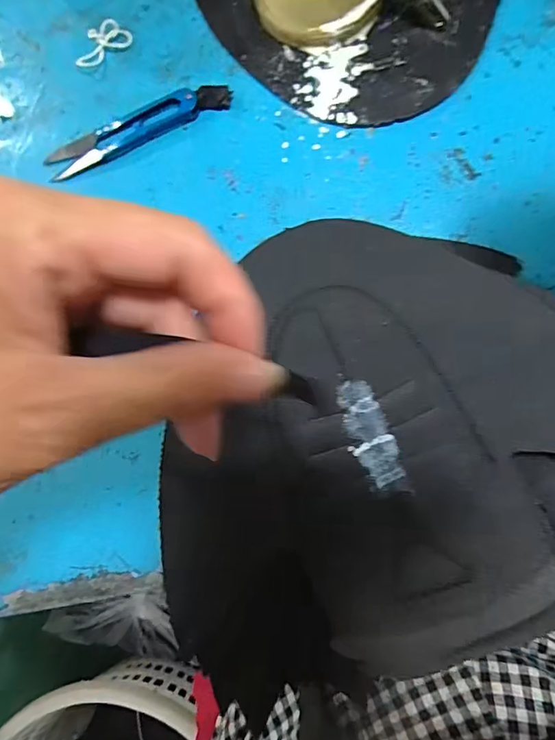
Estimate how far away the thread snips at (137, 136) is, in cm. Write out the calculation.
Edge pixels: (47, 166), (227, 87)
True size ≈ 12.5 cm
Size in pixels = √((227 − 47)² + (166 − 87)²) = 197 px
Focal length ≈ 460 px
Depth = focal length × true size ÷ size in pixels = 460 × 12.5 ÷ 197 = 29.2 cm
